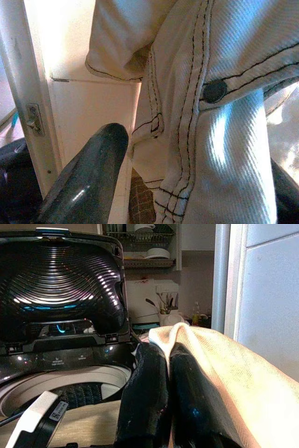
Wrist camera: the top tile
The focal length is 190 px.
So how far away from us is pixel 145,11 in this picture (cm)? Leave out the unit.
11
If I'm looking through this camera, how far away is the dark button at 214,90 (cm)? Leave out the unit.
6
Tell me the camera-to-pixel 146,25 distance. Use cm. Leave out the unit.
12
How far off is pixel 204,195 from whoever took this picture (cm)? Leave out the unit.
6
